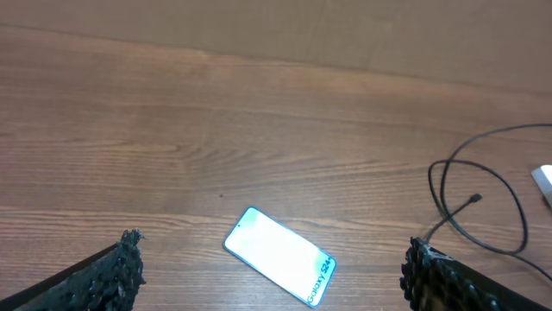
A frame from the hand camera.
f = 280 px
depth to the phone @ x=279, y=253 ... 16.0 inches
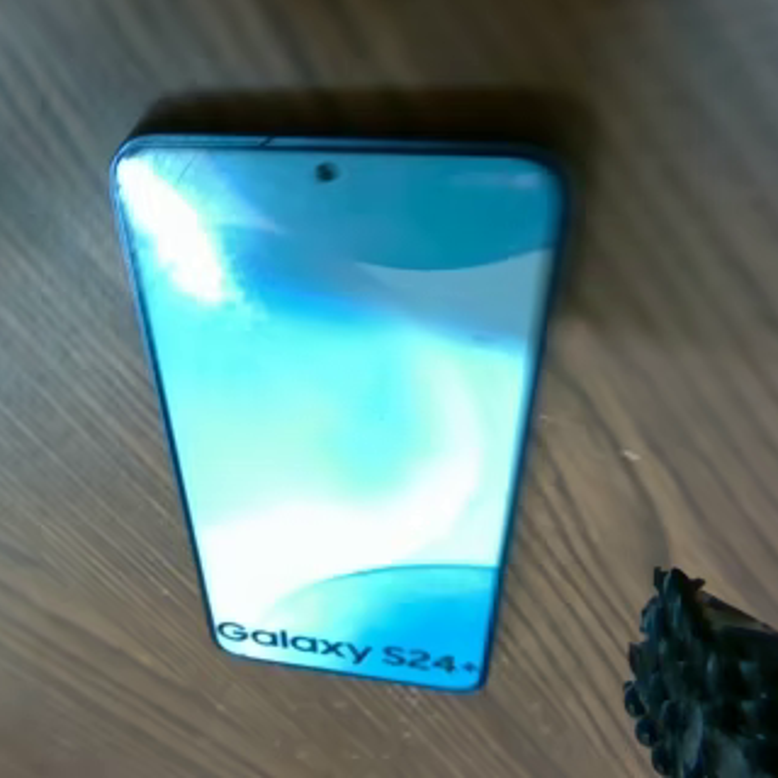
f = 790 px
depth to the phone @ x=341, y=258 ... 5.3 inches
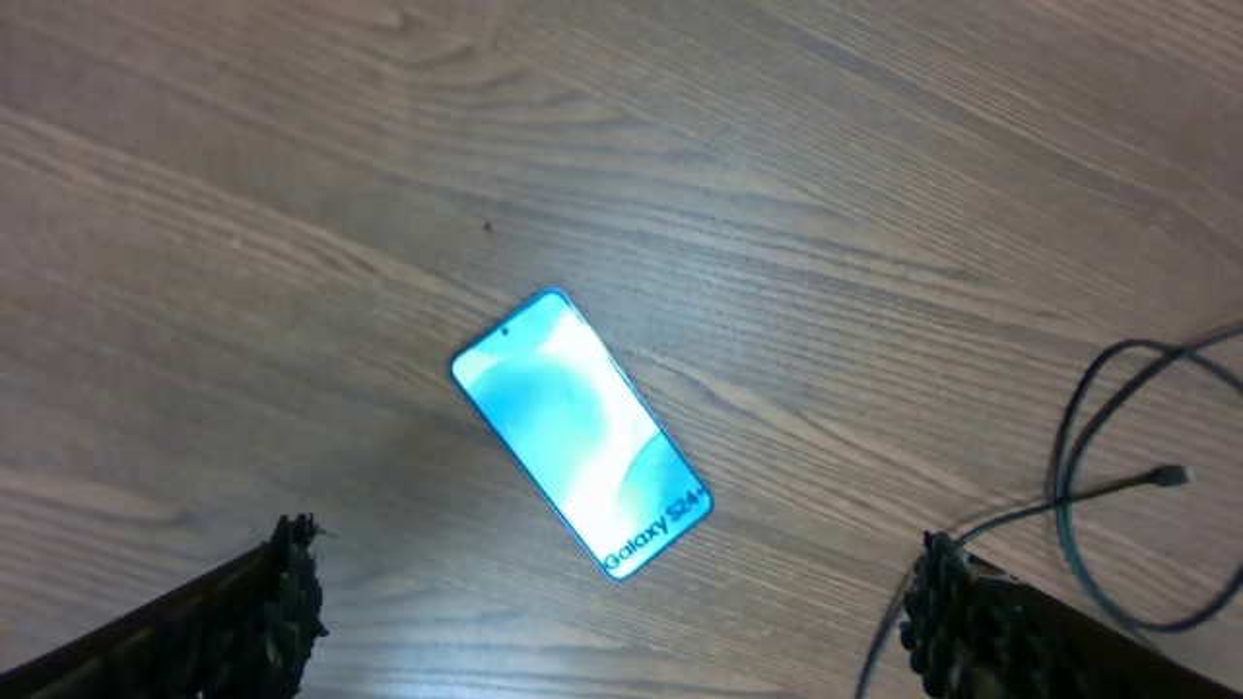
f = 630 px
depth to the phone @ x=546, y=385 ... 13.6 inches
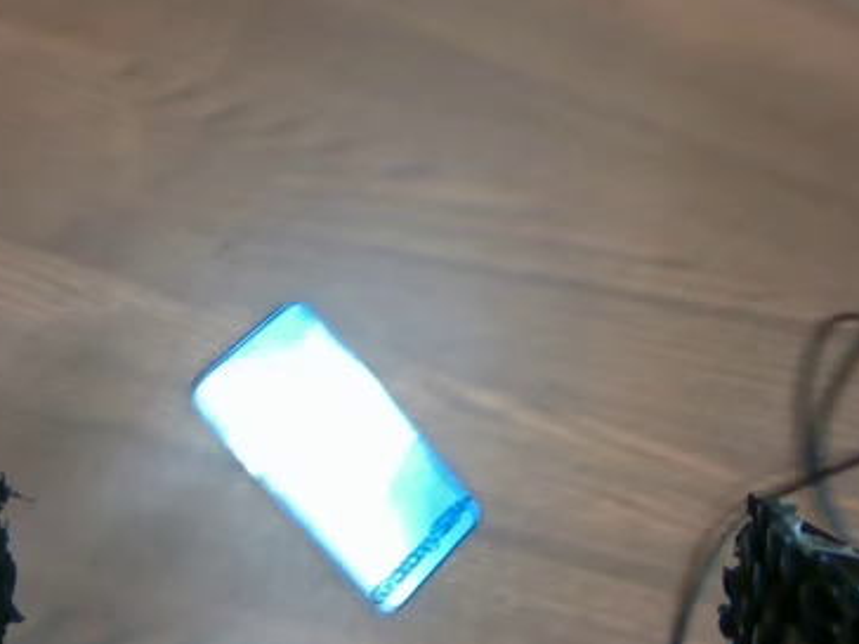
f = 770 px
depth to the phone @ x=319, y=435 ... 15.9 inches
